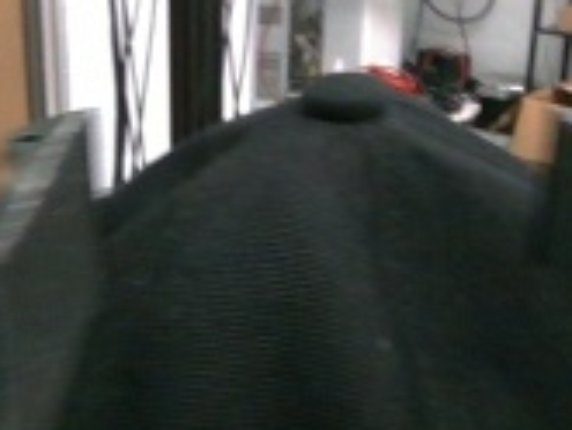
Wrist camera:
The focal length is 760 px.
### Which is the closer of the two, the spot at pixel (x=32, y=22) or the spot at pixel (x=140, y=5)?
The spot at pixel (x=140, y=5) is nearer the lens.

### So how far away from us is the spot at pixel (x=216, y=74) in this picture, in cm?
Its depth is about 146 cm.

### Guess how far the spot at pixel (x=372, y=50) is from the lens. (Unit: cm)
313 cm from the camera.

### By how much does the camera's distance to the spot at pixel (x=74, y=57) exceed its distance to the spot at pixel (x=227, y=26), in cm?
Roughly 42 cm.

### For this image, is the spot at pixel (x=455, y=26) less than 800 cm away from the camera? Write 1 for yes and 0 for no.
1

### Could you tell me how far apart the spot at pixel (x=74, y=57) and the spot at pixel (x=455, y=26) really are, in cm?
It's about 215 cm.

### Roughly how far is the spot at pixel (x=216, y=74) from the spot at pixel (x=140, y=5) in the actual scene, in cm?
24 cm or so.

